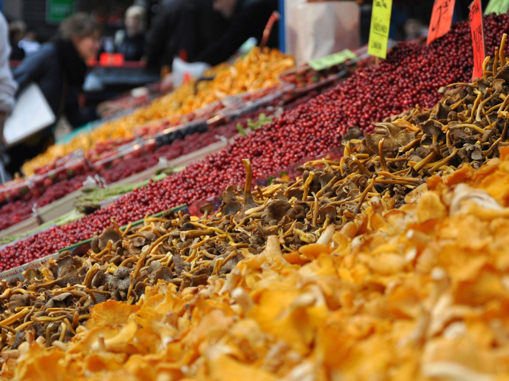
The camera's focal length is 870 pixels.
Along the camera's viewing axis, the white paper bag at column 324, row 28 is 290 centimetres out.
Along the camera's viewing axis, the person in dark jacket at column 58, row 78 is 398 centimetres out.
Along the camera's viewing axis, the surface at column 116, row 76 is 551 centimetres out.
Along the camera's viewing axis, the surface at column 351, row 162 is 193 centimetres out.
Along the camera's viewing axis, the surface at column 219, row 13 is 454 centimetres out.
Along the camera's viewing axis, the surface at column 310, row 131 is 230 centimetres out.
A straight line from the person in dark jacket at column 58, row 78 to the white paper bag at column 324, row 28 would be 160 centimetres long.
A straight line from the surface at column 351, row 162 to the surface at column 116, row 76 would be 385 centimetres long.
